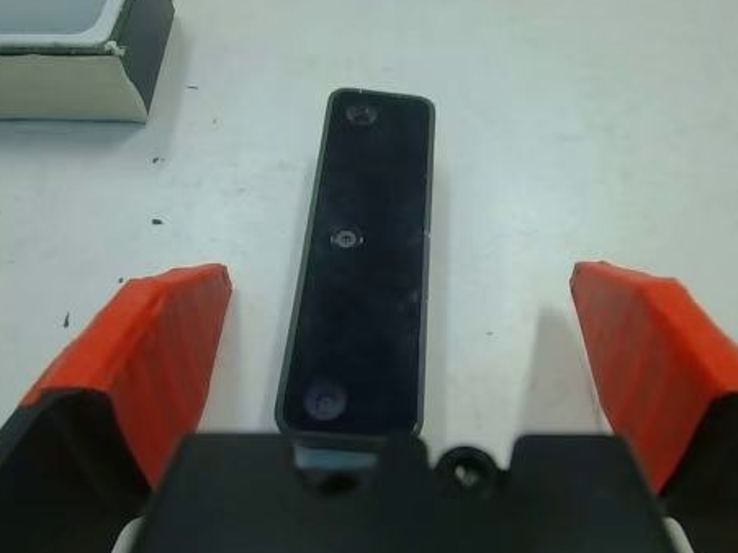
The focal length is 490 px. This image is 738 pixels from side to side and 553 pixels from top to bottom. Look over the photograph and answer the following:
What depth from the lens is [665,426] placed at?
78 mm

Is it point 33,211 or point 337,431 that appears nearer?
point 337,431

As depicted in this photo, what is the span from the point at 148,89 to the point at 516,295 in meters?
0.110

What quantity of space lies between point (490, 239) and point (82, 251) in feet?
0.320

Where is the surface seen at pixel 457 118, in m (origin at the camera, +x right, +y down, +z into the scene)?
(0.026, -0.046, 0.147)

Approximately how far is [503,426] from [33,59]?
135 millimetres

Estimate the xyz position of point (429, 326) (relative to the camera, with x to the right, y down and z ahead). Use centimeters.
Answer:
(1.4, 1.2, 11.3)

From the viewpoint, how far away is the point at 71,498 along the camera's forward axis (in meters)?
0.070

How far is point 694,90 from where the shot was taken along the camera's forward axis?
0.158m

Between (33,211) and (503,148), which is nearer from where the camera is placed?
(33,211)

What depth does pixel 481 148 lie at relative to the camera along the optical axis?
0.464ft

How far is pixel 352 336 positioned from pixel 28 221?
85 mm

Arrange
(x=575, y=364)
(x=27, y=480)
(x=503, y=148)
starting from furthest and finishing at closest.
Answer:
(x=503, y=148), (x=575, y=364), (x=27, y=480)

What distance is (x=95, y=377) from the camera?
72 mm

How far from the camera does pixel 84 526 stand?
0.071 m

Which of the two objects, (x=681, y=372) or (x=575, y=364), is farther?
(x=575, y=364)

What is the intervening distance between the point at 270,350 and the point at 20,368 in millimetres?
50

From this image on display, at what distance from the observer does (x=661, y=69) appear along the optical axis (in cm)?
16.2

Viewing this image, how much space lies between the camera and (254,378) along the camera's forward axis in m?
0.103

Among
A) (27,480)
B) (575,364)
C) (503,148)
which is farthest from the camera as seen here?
(503,148)

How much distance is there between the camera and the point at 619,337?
94 mm

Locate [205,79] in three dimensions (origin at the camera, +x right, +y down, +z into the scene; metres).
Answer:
(-0.047, -0.056, 0.149)

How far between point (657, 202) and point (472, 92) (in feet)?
0.206
